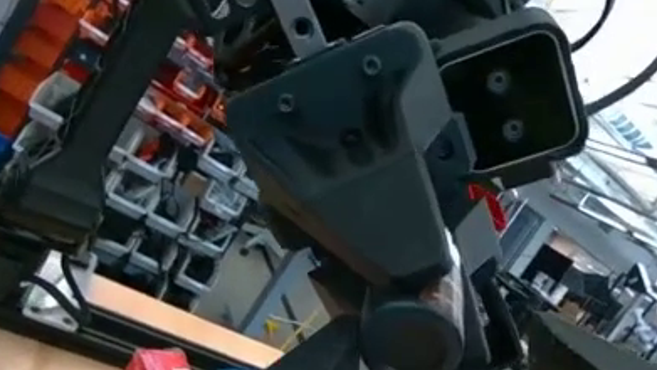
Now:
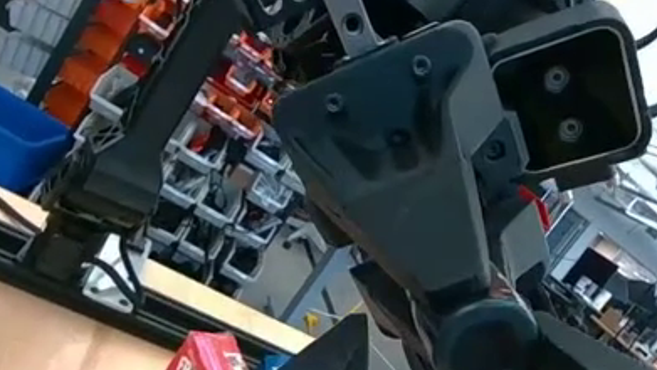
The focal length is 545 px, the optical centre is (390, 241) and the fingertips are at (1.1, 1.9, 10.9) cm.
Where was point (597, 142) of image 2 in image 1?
[538, 141]
